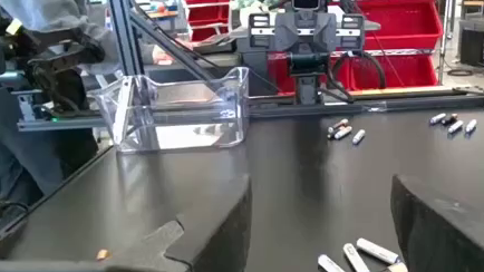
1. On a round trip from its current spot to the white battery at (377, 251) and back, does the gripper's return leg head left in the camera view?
Yes.
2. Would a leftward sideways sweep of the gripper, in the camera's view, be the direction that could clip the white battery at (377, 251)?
No.
